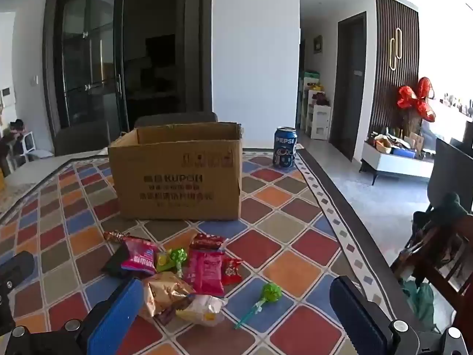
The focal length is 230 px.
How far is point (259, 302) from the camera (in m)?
0.256
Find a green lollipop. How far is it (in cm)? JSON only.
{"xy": [270, 293], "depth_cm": 25.7}
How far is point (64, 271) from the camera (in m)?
0.288
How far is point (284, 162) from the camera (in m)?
0.603
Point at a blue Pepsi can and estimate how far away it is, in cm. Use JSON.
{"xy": [285, 148], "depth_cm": 58.0}
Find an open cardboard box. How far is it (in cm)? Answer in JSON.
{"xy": [177, 170], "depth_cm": 35.2}
